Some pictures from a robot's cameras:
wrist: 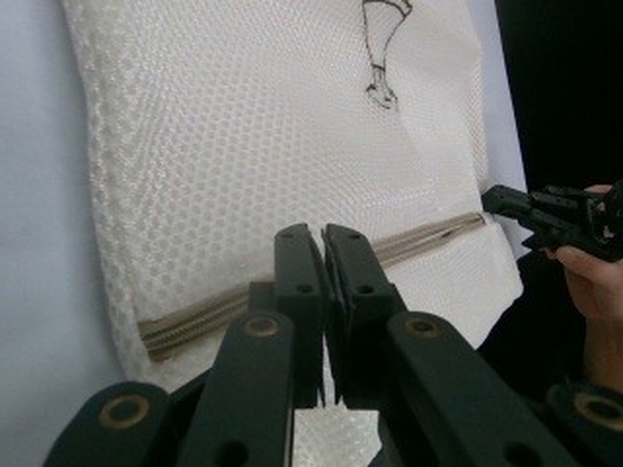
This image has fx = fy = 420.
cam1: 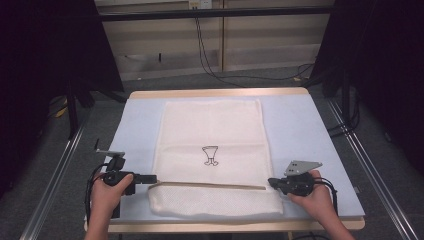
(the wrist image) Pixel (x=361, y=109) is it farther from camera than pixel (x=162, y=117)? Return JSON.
{"answer": true}
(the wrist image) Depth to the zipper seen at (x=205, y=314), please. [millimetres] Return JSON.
{"answer_mm": 128}
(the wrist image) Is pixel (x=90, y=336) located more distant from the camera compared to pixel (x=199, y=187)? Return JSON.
{"answer": false}
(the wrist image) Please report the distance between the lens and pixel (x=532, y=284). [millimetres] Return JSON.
{"answer_mm": 494}
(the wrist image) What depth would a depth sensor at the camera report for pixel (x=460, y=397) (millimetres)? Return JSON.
{"answer_mm": 58}
